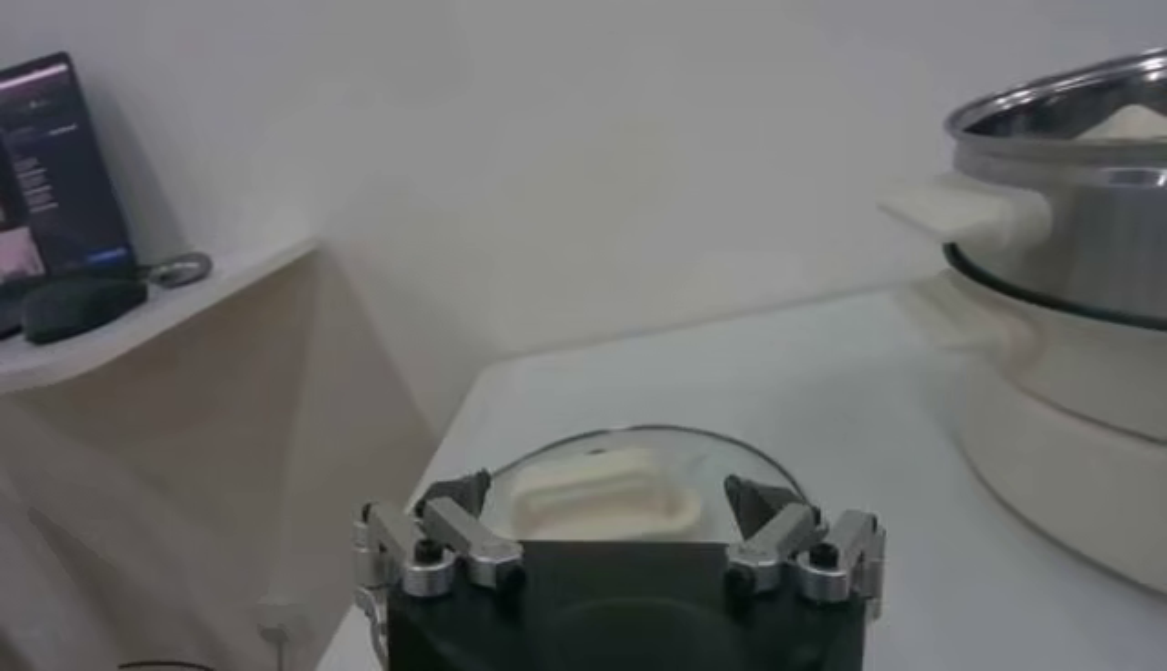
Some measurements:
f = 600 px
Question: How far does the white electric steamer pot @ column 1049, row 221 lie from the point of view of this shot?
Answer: 25.8 centimeters.

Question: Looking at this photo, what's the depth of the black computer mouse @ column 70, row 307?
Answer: 49.9 centimeters.

